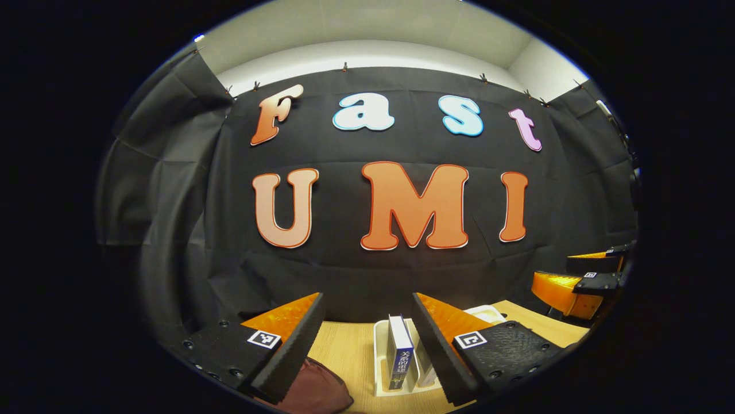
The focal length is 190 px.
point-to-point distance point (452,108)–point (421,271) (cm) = 65.8
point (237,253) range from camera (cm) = 55.6
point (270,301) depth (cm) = 53.2
